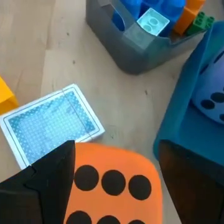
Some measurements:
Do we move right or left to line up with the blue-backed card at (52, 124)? Left, judging by the image.
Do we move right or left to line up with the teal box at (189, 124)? Right, judging by the image.
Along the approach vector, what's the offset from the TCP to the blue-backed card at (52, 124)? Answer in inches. Roughly 3.7 in ahead of the tips.
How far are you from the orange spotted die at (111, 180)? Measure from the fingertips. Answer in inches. 1.5 in from the fingertips.
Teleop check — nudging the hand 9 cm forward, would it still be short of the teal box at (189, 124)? Yes.
